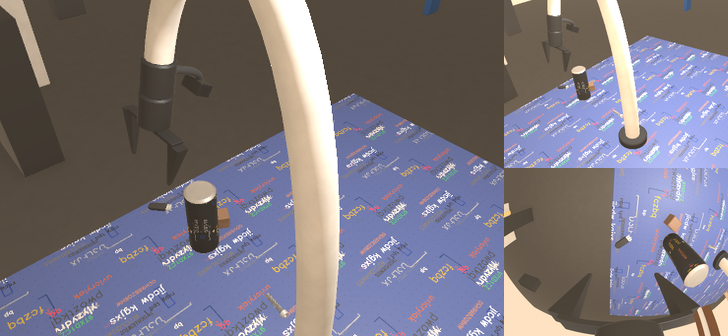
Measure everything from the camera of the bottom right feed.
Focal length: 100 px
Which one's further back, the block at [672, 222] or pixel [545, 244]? Pixel [545, 244].
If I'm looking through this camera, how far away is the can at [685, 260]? About 0.131 m.
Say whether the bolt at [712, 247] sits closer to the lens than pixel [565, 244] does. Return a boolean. True
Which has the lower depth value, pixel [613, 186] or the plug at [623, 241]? Closer: pixel [613, 186]
